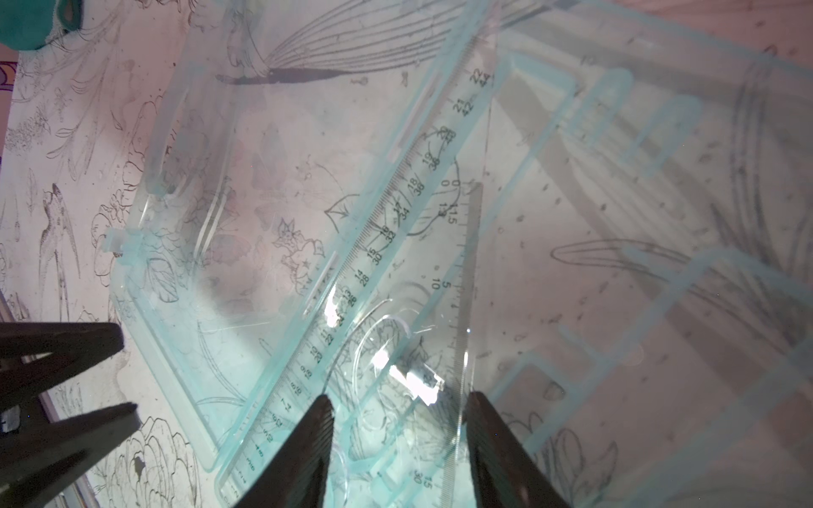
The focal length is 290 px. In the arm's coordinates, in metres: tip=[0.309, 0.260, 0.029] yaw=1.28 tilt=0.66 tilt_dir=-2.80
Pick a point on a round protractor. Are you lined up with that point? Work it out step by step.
Round protractor: at (373, 352)
Where the gripper would land if lowered straight down: (423, 387)
Gap right in the image ≈ -0.024 m
Gap up in the image ≈ 0.010 m
Image right, in the arm's axes = (cos(yaw), sin(yaw)) = (cos(1.28), sin(1.28)) = (0.287, 0.958)
Image up, in the arm's axes = (-sin(yaw), cos(yaw)) = (-0.958, 0.287)
Move = gap right · image right + gap up · image up = -0.024 · (0.287, 0.958) + 0.010 · (-0.958, 0.287) = (-0.016, -0.020) m
New position = tip + move = (0.309, 0.260) + (-0.016, -0.020) = (0.293, 0.240) m
Length of the move = √((-0.016)² + (-0.020)²) = 0.026 m
Lined up (within 0.02 m)? 0.026 ≥ 0.02, so no
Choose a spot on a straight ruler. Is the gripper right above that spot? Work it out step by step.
Straight ruler: at (396, 206)
Where the gripper would land if lowered straight down: (423, 387)
Gap right in the image ≈ -0.012 m
Gap up in the image ≈ 0.068 m
Image right, in the arm's axes = (cos(yaw), sin(yaw)) = (cos(1.28), sin(1.28)) = (0.287, 0.958)
Image up, in the arm's axes = (-sin(yaw), cos(yaw)) = (-0.958, 0.287)
Move = gap right · image right + gap up · image up = -0.012 · (0.287, 0.958) + 0.068 · (-0.958, 0.287) = (-0.069, 0.008) m
New position = tip + move = (0.309, 0.260) + (-0.069, 0.008) = (0.240, 0.268) m
Length of the move = √((-0.069)² + 0.008²) = 0.069 m
Lined up (within 0.02 m)? 0.069 ≥ 0.02, so no
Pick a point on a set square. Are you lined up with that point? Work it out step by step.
Set square: at (468, 263)
Where the gripper would land if lowered straight down: (423, 387)
Gap right in the image ≈ 0.018 m
Gap up in the image ≈ 0.046 m
Image right, in the arm's axes = (cos(yaw), sin(yaw)) = (cos(1.28), sin(1.28)) = (0.287, 0.958)
Image up, in the arm's axes = (-sin(yaw), cos(yaw)) = (-0.958, 0.287)
Move = gap right · image right + gap up · image up = 0.018 · (0.287, 0.958) + 0.046 · (-0.958, 0.287) = (-0.039, 0.030) m
New position = tip + move = (0.309, 0.260) + (-0.039, 0.030) = (0.270, 0.290) m
Length of the move = √((-0.039)² + 0.030²) = 0.049 m
Lined up (within 0.02 m)? 0.049 ≥ 0.02, so no
